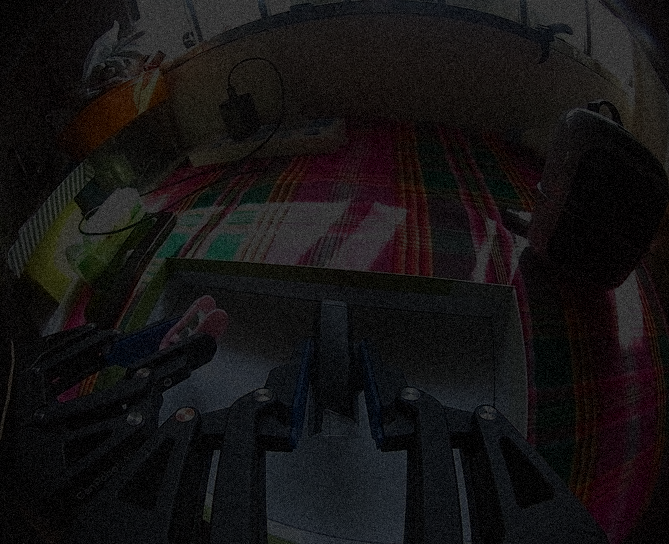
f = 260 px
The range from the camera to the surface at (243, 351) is 6.1 inches.
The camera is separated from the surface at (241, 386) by 5.6 inches.
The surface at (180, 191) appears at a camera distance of 12.4 inches.
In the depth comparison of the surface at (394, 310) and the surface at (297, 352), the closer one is the surface at (297, 352).
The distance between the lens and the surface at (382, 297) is 5.9 inches.
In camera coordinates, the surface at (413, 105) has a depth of 12.9 inches.
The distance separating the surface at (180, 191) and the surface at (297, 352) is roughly 13.3 inches.
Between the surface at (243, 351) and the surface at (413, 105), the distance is 16.3 inches.
